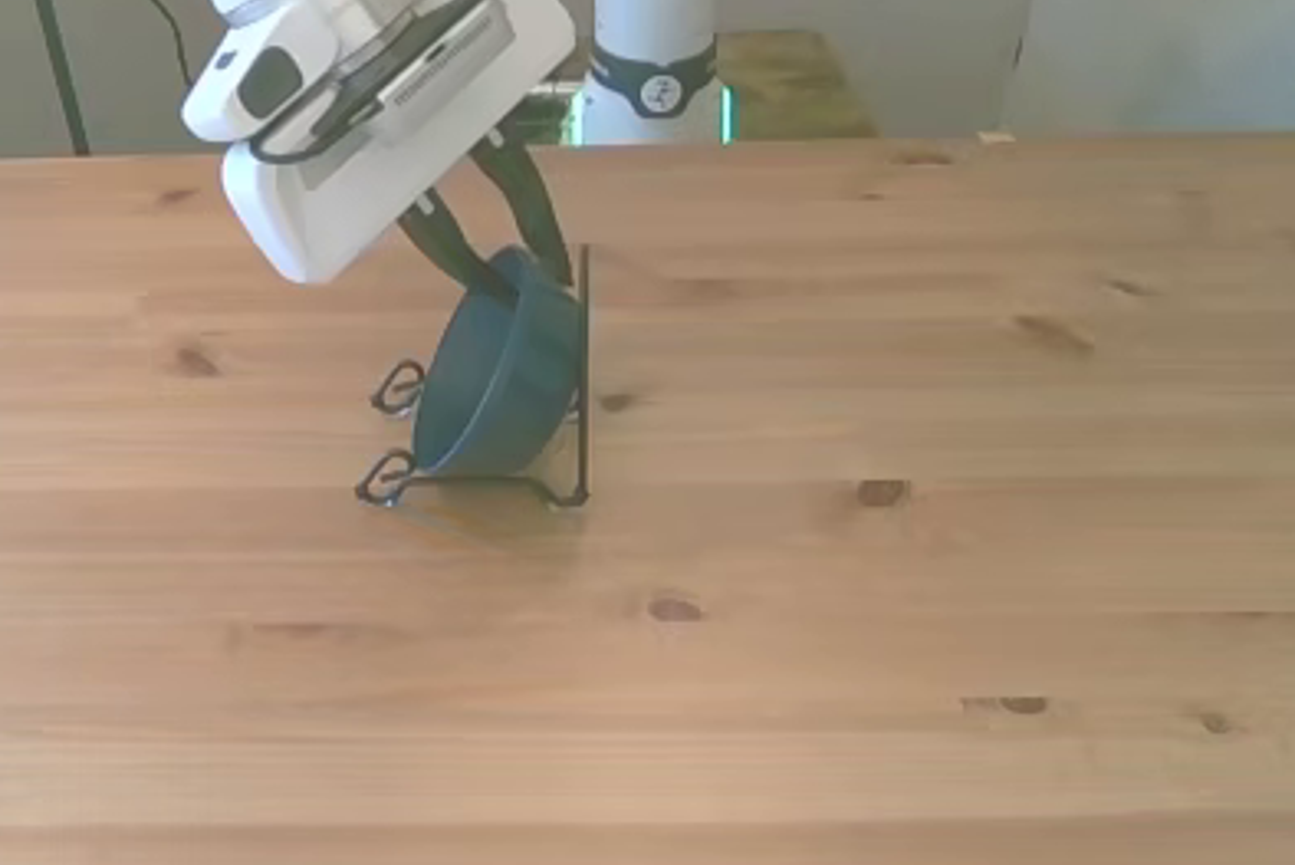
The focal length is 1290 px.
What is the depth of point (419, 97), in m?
0.63
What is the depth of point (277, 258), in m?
0.61
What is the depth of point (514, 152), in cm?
66.7
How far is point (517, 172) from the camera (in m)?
0.67
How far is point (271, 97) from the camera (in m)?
0.58
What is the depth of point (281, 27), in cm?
57.8
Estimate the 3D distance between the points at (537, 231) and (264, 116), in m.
0.17
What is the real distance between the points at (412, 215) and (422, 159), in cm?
2.9
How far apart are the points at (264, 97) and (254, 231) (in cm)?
6.9
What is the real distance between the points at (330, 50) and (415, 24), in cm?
5.8
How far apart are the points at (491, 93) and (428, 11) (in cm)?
5.3
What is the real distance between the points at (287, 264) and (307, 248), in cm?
1.2
